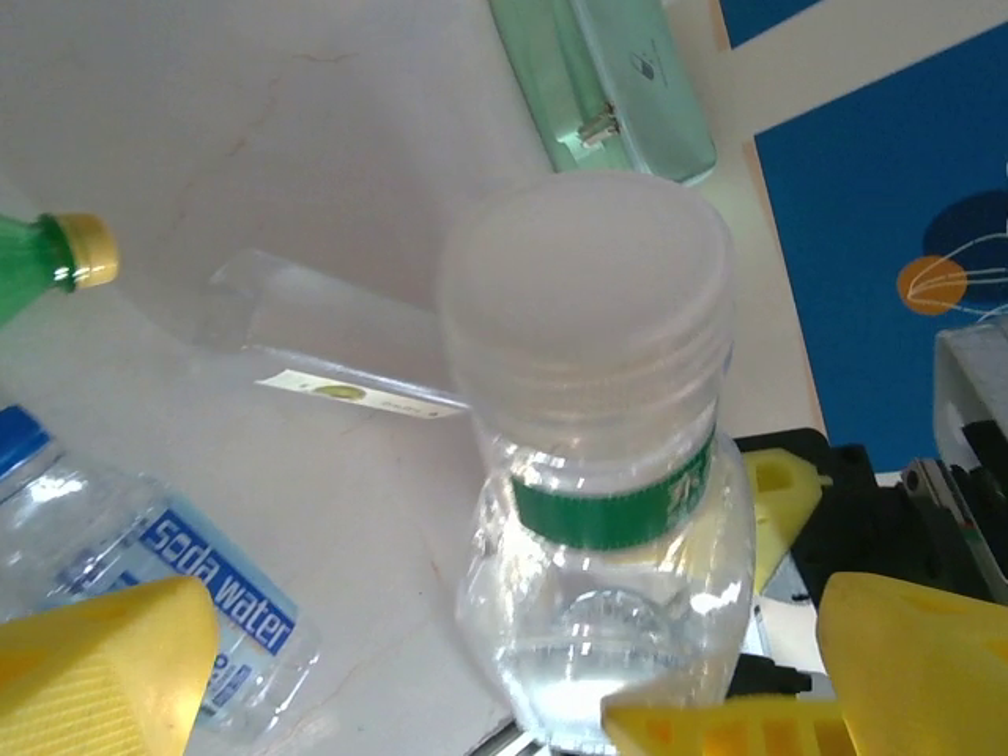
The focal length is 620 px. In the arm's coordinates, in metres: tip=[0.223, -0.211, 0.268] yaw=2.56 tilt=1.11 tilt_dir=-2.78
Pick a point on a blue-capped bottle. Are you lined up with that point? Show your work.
Blue-capped bottle: at (88, 528)
Spot straight below the gripper: (46, 613)
Gap right in the image: about -0.004 m
Gap up in the image: about 0.030 m
Image right, in the arm's axes = (cos(yaw), sin(yaw)) = (cos(2.56), sin(2.56)) = (-0.836, 0.549)
Image up, in the arm's axes = (-sin(yaw), cos(yaw)) = (-0.549, -0.836)
Move = gap right * image right + gap up * image up = -0.004 * (-0.836, 0.549) + 0.030 * (-0.549, -0.836) = (-0.013, -0.027) m
Goal = tip + move = (0.223, -0.211) + (-0.013, -0.027) = (0.210, -0.238) m
Distance to move = sqrt((-0.013)^2 + (-0.027)^2) = 0.030 m
Lined up (within 0.02 m)? 0.030 >= 0.02, so no
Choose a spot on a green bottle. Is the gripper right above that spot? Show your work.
Green bottle: at (65, 252)
Spot straight below the gripper: (46, 613)
Gap right in the image: about -0.034 m (measured in the arm's xy plane; from this camera angle, the point appears right of the landing spot)
Gap up in the image: about 0.133 m
Image right, in the arm's axes = (cos(yaw), sin(yaw)) = (cos(2.56), sin(2.56)) = (-0.836, 0.549)
Image up, in the arm's axes = (-sin(yaw), cos(yaw)) = (-0.549, -0.836)
Move = gap right * image right + gap up * image up = -0.034 * (-0.836, 0.549) + 0.133 * (-0.549, -0.836) = (-0.045, -0.130) m
Goal = tip + move = (0.223, -0.211) + (-0.045, -0.130) = (0.178, -0.341) m
Distance to move = sqrt((-0.045)^2 + (-0.130)^2) = 0.138 m
Lined up (within 0.02 m)? 0.138 >= 0.02, so no
